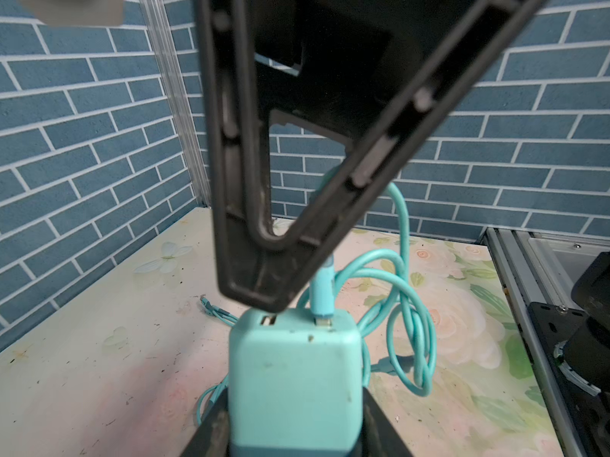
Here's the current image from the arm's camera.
the teal USB connector located at (323, 294) observed depth: 8 centimeters
the teal plug located at (295, 355) distance from viewpoint: 7 centimeters
dist the teal plug located at (295, 355) to the teal USB connector located at (323, 294): 2 centimeters
camera proximity the point at (74, 437) vs the point at (284, 121): the point at (284, 121)
closest between the point at (539, 58) and the point at (314, 406): the point at (314, 406)
the point at (5, 31) camera range: 36 centimeters
the point at (177, 277) camera distance: 48 centimeters
